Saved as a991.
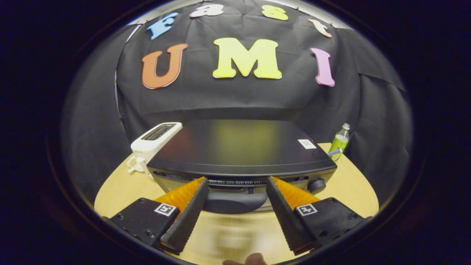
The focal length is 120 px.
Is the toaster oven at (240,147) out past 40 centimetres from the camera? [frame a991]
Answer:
no
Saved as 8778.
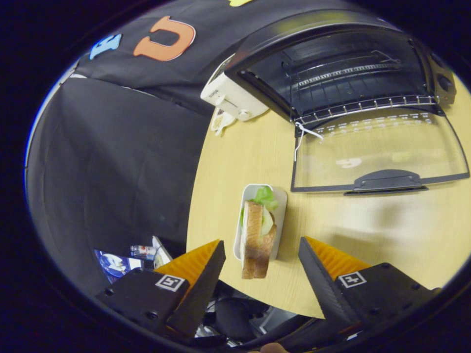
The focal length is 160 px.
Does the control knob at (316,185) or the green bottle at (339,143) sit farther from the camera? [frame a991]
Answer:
the green bottle
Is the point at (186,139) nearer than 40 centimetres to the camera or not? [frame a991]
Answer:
yes
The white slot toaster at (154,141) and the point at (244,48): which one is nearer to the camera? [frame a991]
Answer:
the white slot toaster at (154,141)
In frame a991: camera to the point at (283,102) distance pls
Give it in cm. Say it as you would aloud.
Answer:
fifty-four centimetres
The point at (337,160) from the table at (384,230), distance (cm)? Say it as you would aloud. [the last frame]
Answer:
fourteen centimetres
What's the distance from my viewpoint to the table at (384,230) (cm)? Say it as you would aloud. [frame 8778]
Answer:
twelve centimetres
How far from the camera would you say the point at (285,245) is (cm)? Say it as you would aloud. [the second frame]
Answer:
twenty-three centimetres
